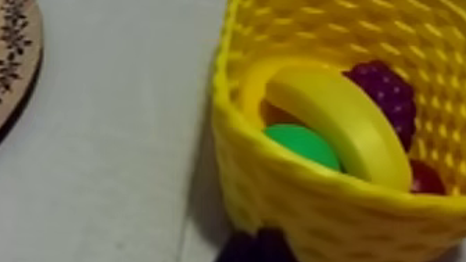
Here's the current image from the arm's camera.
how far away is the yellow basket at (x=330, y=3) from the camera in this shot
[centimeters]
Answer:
39.5 cm
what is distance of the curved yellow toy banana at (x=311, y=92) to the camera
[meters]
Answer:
0.316 m
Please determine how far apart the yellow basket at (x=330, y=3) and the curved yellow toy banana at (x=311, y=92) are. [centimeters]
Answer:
10.8 cm
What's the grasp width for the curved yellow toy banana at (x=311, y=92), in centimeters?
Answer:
3.5 cm
